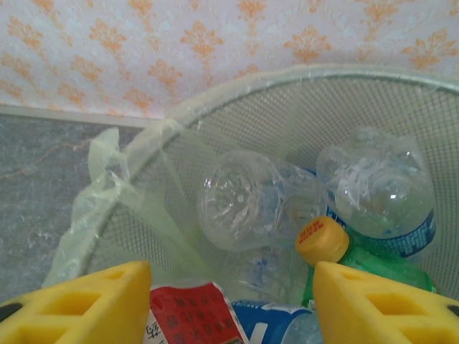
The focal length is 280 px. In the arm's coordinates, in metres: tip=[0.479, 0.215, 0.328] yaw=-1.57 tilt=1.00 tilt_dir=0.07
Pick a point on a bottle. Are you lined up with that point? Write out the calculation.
Bottle: at (242, 178)
Going straight down, the gripper lands at: (247, 299)
Offset right in the picture ≈ 0.000 m
Offset up in the picture ≈ 0.070 m
Picture right, in the arm's axes = (cos(yaw), sin(yaw)) = (cos(-1.57), sin(-1.57)) = (0.001, -1.000)
Picture up, in the arm's axes = (-sin(yaw), cos(yaw)) = (1.000, 0.001)
Move = offset right × picture right + offset up × picture up = 0.000 × (0.001, -1.000) + 0.070 × (1.000, 0.001) = (0.070, 0.000) m
Target = tip + move = (0.479, 0.215) + (0.070, 0.000) = (0.549, 0.215) m
Length of the move = √(0.070² + 0.000²) = 0.070 m
Lined up (within 0.02 m)? 0.070 ≥ 0.02, so no
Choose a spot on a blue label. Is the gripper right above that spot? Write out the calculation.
Blue label: at (265, 320)
Going straight down, the gripper lands at: (247, 299)
Offset right in the picture ≈ 0.010 m
Offset up in the picture ≈ -0.011 m
Picture right, in the arm's axes = (cos(yaw), sin(yaw)) = (cos(-1.57), sin(-1.57)) = (0.001, -1.000)
Picture up, in the arm's axes = (-sin(yaw), cos(yaw)) = (1.000, 0.001)
Move = offset right × picture right + offset up × picture up = 0.010 × (0.001, -1.000) + (-0.011) × (1.000, 0.001) = (-0.011, -0.010) m
Target = tip + move = (0.479, 0.215) + (-0.011, -0.010) = (0.468, 0.205) m
Length of the move = √((-0.011)² + (-0.010)²) = 0.015 m
Lined up (within 0.02 m)? 0.015 < 0.02, so yes
